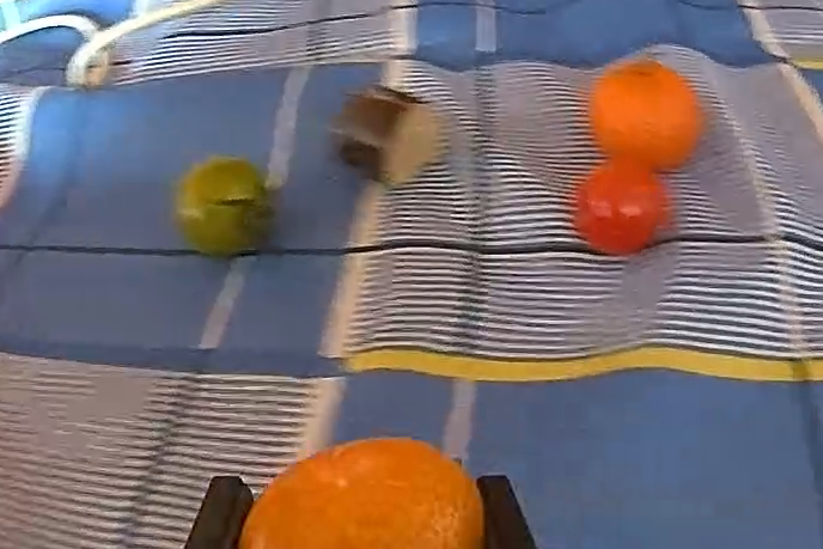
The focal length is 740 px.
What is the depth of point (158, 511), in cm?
17.9
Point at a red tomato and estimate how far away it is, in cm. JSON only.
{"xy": [622, 207], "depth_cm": 19.9}
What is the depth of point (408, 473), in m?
0.103
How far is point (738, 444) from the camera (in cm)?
15.9
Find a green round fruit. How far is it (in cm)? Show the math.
Position in the image: (225, 207)
Edge pixels: (224, 156), (224, 257)
Size in pixels = 257 − 156 = 101 px
Real size ≈ 3.3 cm
Distance from the camera = focal length × real size ÷ size in pixels = 740 × 3.3 ÷ 101 = 24.2 cm
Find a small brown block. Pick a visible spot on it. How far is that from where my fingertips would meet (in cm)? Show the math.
Where the fingertips would meet: pixel (363, 501), depth ≈ 12.9 cm
Small brown block: pixel (386, 138), depth ≈ 23.7 cm
Forward = object depth − fingertip depth = 23.7 − 12.9 = 10.8 cm
Right of the fingertips ≈ 0.9 cm
Down from the fingertips ≈ -8.9 cm
Straight-line distance = √(forward² + right² + down²) = √(10.8² + 0.9² + (-8.9)²) = 14.0 cm
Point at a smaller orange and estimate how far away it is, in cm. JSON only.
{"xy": [644, 111], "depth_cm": 21.5}
